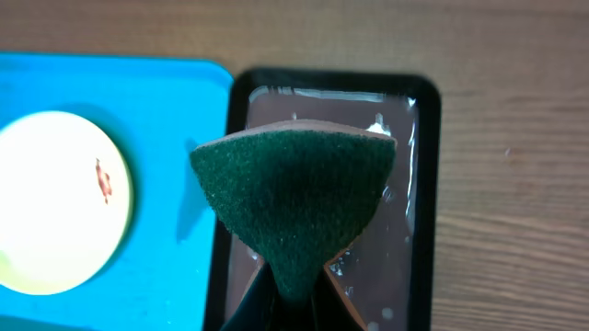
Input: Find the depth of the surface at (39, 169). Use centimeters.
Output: About 32.8cm.
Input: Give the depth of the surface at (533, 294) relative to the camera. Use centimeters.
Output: About 26.1cm.
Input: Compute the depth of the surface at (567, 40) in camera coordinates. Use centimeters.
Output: About 28.2cm.
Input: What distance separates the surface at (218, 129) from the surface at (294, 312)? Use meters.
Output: About 0.259m.
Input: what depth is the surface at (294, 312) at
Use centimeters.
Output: About 7.5cm.
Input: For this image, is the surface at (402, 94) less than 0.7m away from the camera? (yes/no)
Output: Yes.
